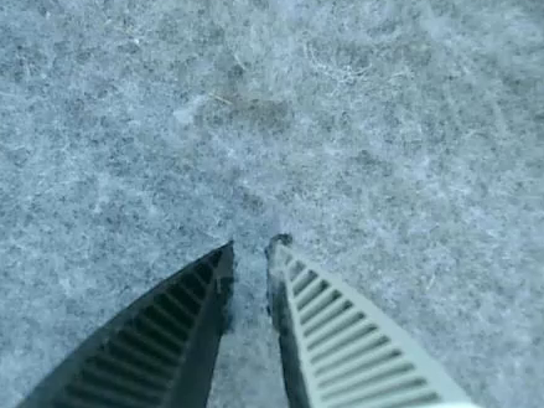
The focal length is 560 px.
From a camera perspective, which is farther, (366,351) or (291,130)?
(291,130)

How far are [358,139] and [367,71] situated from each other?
0.054 feet

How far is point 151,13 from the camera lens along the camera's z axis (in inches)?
5.37

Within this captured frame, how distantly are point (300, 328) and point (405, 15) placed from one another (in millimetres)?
78

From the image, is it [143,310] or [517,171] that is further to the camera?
[517,171]

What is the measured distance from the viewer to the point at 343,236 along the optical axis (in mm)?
133

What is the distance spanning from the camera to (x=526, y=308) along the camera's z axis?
13.0 cm

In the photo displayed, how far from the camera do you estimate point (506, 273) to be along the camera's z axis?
0.13 metres

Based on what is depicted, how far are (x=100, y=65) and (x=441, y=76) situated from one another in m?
0.08

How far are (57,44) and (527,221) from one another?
12.1cm

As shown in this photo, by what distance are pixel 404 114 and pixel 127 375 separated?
0.275ft

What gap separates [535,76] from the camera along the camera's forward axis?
5.13 inches

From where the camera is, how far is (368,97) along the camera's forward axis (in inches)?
5.22

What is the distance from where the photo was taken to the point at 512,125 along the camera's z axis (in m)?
0.13

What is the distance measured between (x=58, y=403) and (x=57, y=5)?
99mm

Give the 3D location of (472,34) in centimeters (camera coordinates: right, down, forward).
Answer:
(4.7, -4.0, 13.1)

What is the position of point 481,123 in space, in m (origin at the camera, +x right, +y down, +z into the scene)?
(0.048, -0.019, 0.131)

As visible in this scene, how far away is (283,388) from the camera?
0.436 ft

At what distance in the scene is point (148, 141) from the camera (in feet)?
0.45

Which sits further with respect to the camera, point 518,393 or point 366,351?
point 518,393

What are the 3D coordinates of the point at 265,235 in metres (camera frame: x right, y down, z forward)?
(-0.001, 0.007, 0.134)
